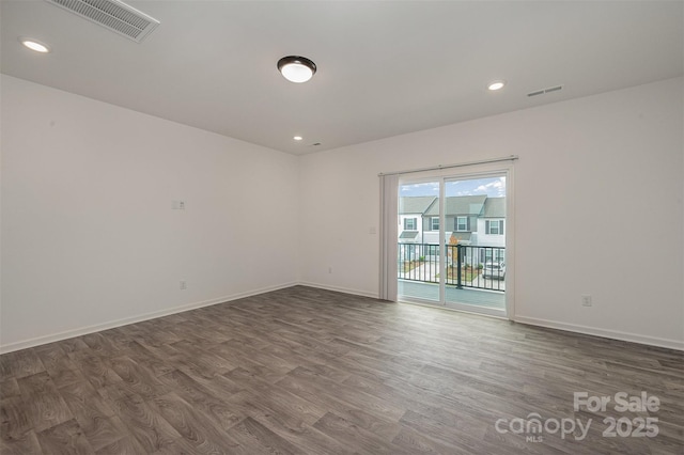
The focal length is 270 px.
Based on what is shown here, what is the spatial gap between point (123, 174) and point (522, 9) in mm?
4622

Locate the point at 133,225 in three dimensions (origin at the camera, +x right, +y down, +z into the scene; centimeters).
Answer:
(-286, -2, 369)

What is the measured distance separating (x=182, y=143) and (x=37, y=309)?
266 cm

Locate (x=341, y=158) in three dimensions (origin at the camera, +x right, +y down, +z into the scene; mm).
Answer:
(-11, -1397, 5449)

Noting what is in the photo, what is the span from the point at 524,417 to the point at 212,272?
174 inches

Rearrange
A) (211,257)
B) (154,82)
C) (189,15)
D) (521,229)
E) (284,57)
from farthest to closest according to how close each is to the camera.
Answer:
1. (211,257)
2. (521,229)
3. (154,82)
4. (284,57)
5. (189,15)

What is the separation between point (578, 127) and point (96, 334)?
21.0ft

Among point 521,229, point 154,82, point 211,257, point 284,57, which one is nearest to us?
point 284,57

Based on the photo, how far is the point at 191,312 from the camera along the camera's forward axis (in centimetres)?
411

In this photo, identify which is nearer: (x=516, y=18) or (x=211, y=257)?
(x=516, y=18)

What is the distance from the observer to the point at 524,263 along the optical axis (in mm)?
3631

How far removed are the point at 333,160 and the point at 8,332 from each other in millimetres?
4969

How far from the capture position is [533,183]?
358cm

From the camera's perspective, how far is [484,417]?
184cm

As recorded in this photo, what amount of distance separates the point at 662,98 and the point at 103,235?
670 cm

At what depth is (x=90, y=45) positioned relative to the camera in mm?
2344

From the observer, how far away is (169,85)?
3016 mm

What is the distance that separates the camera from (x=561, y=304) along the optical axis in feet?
11.2

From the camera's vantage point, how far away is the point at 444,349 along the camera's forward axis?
2.85 m

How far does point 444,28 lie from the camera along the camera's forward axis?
2121 millimetres

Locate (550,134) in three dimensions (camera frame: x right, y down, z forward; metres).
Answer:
(2.69, -1.20, 3.46)

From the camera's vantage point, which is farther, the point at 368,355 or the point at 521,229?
the point at 521,229

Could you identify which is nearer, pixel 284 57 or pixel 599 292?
pixel 284 57
